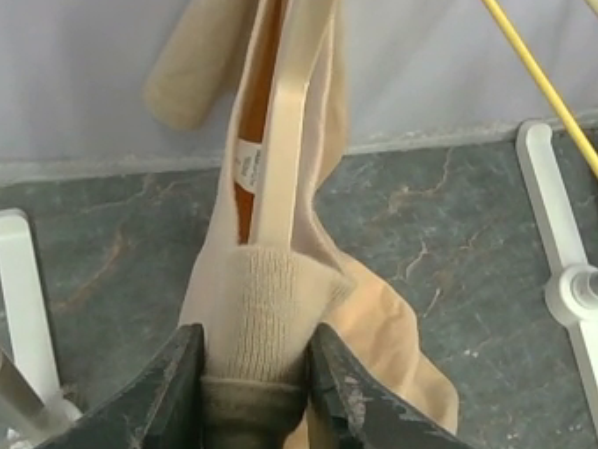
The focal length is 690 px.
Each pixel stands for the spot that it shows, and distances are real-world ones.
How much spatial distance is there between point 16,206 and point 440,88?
0.39m

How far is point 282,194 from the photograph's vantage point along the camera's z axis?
13.7 cm

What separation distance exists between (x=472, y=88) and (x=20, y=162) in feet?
1.34

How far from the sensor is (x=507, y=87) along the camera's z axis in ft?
2.13

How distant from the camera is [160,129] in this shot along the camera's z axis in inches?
23.02

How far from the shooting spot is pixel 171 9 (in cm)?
46.1

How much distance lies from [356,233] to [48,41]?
1.040 feet

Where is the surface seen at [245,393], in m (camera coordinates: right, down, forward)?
(-0.009, 0.029, 0.116)

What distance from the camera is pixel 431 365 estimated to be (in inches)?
22.58

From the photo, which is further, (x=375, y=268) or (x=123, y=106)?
(x=375, y=268)

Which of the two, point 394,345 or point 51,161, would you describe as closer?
point 394,345

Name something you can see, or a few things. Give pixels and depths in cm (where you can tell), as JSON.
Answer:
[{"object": "t-shirt", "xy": [254, 284], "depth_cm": 12.4}, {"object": "hanger", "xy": [298, 51]}]

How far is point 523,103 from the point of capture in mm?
682

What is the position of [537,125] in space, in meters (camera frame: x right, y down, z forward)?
(0.244, -0.101, 0.718)

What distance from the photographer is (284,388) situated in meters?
0.12

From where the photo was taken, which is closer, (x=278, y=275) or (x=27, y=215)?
(x=278, y=275)

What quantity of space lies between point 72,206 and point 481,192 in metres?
0.39

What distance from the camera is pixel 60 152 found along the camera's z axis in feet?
1.91
